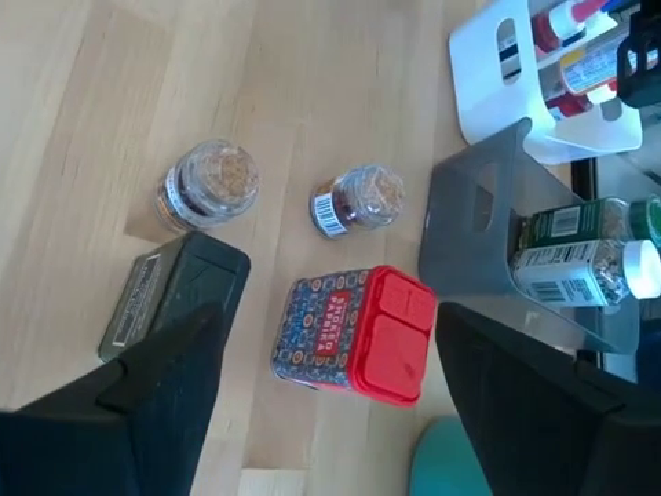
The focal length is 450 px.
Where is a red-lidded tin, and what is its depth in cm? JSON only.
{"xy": [358, 316], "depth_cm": 22.6}
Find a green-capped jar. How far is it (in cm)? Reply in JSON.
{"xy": [606, 218], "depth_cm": 37.8}
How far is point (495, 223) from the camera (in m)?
0.302
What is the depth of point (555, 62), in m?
0.405
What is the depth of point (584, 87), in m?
0.382
